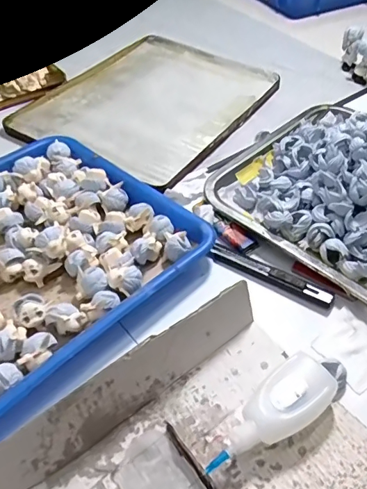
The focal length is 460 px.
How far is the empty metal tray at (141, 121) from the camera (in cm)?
60.3
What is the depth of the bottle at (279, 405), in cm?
31.6
